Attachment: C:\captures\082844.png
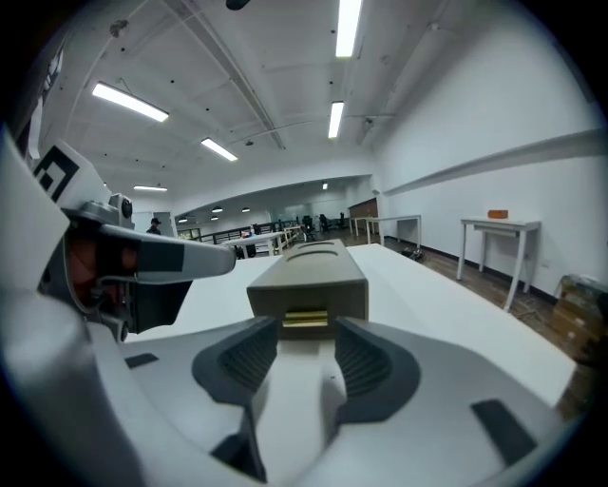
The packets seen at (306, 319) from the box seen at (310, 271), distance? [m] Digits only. 0.05
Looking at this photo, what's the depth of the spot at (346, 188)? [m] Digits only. 5.63
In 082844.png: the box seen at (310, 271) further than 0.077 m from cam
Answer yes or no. Yes.
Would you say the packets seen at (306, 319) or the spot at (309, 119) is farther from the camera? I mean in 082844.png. spot at (309, 119)
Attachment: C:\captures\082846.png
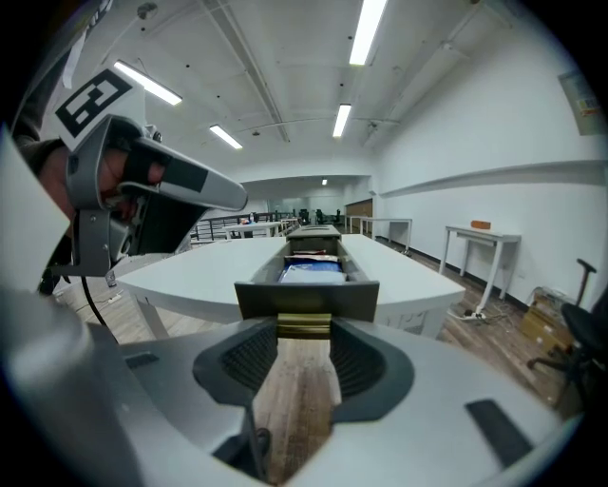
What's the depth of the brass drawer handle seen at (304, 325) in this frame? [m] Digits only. 0.08
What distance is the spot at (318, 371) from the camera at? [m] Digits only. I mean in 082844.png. 0.10
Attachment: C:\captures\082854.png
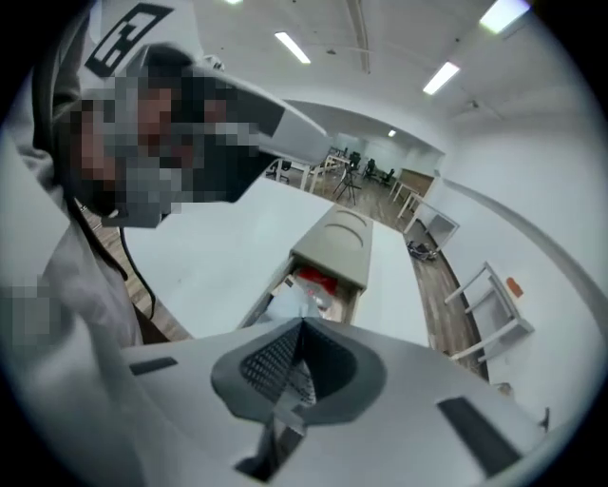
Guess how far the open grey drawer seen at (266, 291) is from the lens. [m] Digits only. 0.16
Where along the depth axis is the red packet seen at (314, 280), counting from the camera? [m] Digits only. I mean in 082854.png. 0.21
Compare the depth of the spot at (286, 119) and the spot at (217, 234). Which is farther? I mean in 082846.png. spot at (217, 234)
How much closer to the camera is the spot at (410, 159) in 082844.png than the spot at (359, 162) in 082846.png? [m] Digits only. 1.80
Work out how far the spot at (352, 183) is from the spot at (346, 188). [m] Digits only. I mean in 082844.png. 0.38
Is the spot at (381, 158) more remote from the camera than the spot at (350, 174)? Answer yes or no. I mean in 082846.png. No.
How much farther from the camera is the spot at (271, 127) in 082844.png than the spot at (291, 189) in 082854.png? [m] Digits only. 2.33
